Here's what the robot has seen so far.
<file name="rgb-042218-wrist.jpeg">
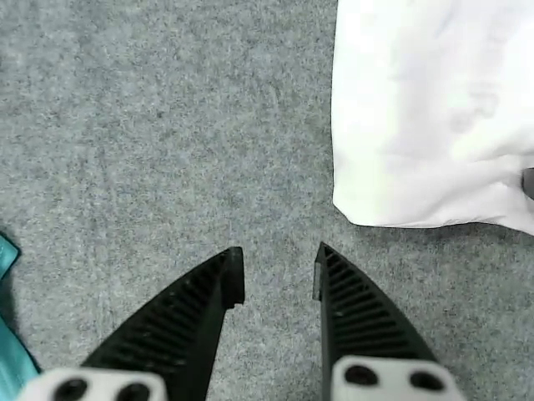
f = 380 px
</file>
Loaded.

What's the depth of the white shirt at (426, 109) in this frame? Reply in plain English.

It's 23.0 cm away.

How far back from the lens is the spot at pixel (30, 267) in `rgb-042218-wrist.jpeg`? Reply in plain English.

The spot at pixel (30, 267) in `rgb-042218-wrist.jpeg` sits about 24.8 cm away.

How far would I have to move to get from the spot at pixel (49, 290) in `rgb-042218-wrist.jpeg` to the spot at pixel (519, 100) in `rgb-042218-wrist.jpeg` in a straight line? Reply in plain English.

Around 31.7 cm, point to point.

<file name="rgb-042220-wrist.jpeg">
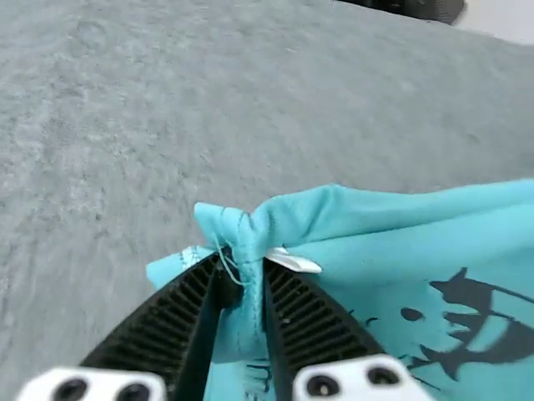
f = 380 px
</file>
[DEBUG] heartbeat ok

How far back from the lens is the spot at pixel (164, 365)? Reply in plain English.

Maybe 8.1 cm.

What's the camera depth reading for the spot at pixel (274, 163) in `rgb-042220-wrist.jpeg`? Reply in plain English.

Maybe 34.0 cm.

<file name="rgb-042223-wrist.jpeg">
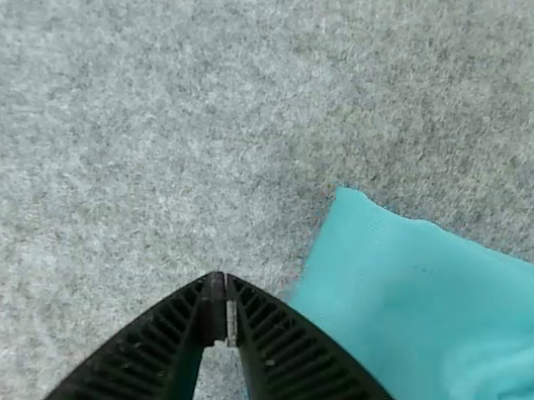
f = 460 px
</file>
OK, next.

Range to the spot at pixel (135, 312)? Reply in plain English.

16.7 cm from the camera.

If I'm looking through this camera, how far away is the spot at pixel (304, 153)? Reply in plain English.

Approximately 16.8 cm.

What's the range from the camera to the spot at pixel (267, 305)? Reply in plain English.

Its depth is about 11.5 cm.

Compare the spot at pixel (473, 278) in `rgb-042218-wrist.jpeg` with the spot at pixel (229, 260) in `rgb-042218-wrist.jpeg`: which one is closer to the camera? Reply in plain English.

The spot at pixel (229, 260) in `rgb-042218-wrist.jpeg`.

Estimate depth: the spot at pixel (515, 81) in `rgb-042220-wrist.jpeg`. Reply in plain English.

I'd estimate 44.5 cm.

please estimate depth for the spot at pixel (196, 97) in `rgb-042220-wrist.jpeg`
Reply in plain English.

It's roughly 35.5 cm from the lens.

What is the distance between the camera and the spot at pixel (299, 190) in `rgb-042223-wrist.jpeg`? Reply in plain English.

17.0 cm, roughly.

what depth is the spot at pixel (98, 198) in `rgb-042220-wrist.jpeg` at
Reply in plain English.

29.7 cm from the camera.

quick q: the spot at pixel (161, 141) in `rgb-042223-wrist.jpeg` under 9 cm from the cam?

No

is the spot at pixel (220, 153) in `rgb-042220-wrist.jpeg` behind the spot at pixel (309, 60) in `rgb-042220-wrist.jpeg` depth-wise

No

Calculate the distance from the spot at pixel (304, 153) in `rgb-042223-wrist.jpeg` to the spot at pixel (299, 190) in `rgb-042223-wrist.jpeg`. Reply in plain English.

1.4 cm

